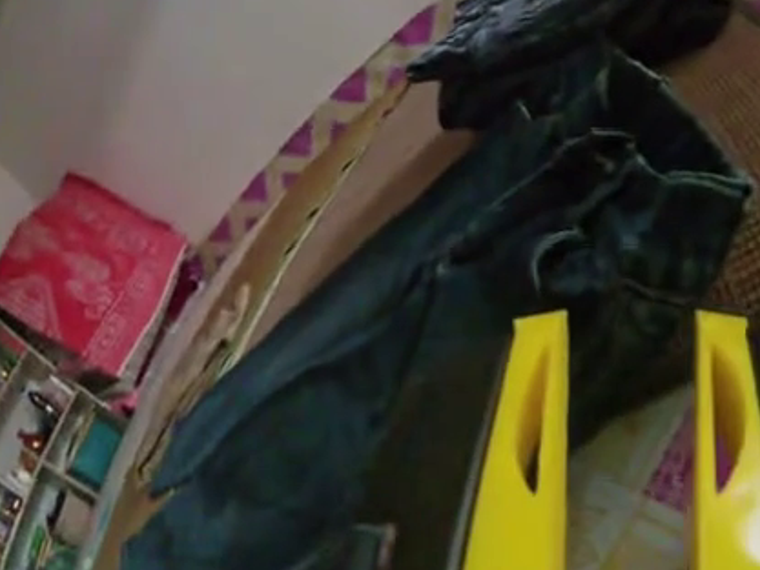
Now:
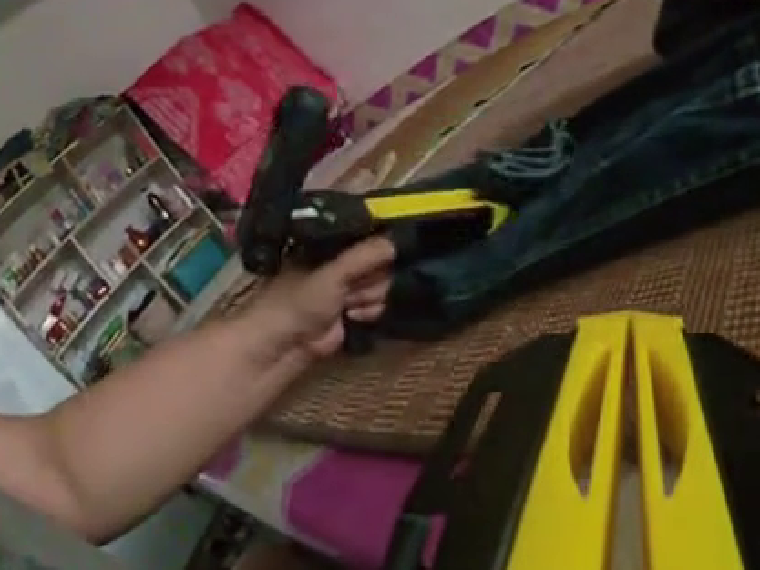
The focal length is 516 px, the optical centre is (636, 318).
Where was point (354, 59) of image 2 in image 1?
[185, 200]
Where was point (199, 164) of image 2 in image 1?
[67, 348]
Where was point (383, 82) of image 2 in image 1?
[220, 215]
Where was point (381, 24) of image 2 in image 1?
[204, 158]
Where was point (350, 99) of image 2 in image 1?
[192, 241]
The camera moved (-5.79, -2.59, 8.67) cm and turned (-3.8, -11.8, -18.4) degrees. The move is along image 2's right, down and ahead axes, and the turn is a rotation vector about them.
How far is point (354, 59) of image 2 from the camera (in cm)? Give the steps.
Same point in image 1: (185, 200)
Lens distortion: too large to triangulate
Depth by eye ≈ 271.2 cm
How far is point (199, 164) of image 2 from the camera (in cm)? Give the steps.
Same point in image 1: (67, 348)
Lens distortion: too large to triangulate
Depth by eye ≈ 229.6 cm
